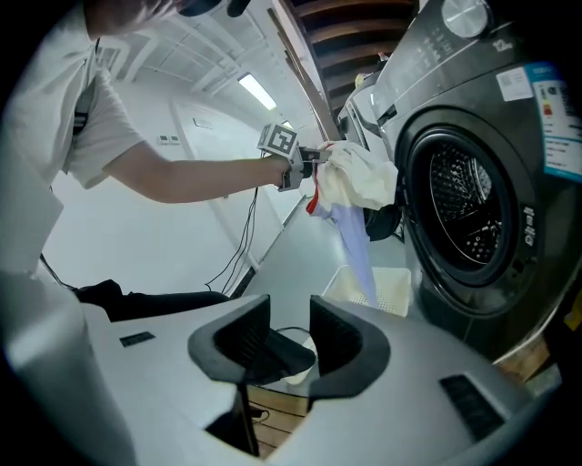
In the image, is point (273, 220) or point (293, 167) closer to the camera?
point (293, 167)

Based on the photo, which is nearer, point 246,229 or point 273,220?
point 246,229

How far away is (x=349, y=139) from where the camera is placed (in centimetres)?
91.7

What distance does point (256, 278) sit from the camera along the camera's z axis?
130.7 centimetres

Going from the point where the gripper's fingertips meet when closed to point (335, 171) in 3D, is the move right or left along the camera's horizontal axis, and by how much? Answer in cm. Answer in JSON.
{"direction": "right", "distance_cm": 11.4}

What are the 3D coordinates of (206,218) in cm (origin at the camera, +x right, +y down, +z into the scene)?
(-71.7, -9.4, 106.3)

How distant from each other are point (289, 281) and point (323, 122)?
1.867 m

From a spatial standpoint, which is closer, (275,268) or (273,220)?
(275,268)

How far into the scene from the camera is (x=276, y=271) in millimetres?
1284

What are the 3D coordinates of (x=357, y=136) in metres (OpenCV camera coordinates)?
(0.459, -0.639, 0.785)

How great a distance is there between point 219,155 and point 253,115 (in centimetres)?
208.5

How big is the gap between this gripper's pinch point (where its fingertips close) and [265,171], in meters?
0.275

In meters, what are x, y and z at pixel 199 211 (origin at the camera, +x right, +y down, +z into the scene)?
(-0.760, -0.152, 1.015)

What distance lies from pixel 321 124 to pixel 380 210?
5.260ft

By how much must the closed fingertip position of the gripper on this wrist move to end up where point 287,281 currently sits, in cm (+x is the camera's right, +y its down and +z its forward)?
(-1.9, 36.9, 97.2)

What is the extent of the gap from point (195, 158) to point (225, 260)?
38.85 inches

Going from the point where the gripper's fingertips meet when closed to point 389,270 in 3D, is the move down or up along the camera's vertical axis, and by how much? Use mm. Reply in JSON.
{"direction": "down", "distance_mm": 137}

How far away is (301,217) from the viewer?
8.483ft

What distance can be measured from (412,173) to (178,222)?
4.254ft

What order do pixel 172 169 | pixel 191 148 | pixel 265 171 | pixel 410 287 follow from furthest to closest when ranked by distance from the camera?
pixel 191 148 > pixel 410 287 > pixel 265 171 > pixel 172 169

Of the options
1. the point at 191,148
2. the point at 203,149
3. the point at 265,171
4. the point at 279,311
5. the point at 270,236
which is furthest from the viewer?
the point at 270,236

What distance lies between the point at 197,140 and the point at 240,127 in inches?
48.45

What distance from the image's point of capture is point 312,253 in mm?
1333

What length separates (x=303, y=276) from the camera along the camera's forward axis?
1075 millimetres

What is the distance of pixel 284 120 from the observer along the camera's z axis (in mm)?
3121

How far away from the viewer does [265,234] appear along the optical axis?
1825 millimetres

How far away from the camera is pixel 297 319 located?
698mm
